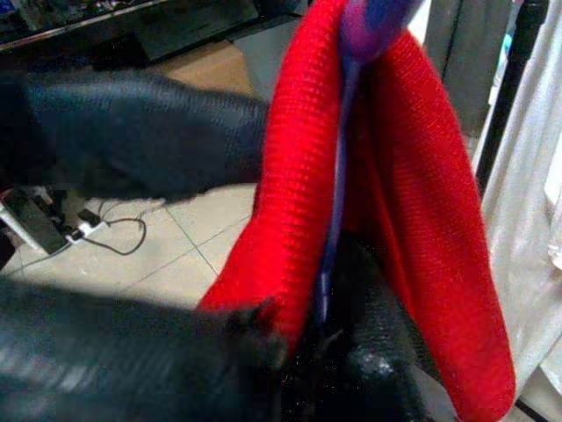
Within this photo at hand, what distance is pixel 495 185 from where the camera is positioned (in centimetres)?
57.6

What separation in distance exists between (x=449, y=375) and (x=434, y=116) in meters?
0.068

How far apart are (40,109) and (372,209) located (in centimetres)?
8.1

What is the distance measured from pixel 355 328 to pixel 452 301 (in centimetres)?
3.7

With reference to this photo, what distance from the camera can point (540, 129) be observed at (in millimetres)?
471

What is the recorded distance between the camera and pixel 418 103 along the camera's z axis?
0.211 feet

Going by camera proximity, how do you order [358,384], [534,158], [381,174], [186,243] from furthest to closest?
[186,243]
[534,158]
[381,174]
[358,384]

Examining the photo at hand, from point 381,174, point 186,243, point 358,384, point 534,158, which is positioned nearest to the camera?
point 358,384

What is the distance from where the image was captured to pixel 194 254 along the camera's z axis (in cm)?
117.9

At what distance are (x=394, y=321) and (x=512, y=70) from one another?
0.554 m

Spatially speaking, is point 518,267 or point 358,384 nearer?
point 358,384

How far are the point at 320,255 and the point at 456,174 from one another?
0.036 metres

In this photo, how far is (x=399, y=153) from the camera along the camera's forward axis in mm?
70

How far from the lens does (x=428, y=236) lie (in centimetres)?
7.9

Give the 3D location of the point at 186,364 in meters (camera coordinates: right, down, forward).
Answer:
(-0.013, 0.022, 0.049)

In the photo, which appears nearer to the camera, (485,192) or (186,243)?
(485,192)

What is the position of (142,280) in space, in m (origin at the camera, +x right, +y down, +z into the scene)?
(-0.458, 0.239, 1.151)

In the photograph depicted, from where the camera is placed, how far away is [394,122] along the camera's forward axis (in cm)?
6.7

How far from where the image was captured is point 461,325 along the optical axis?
3.43 inches

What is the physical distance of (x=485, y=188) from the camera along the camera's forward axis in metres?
0.594

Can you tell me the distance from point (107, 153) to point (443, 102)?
3.00 inches

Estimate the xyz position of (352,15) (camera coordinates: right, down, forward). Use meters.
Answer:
(0.010, -0.028, 0.052)
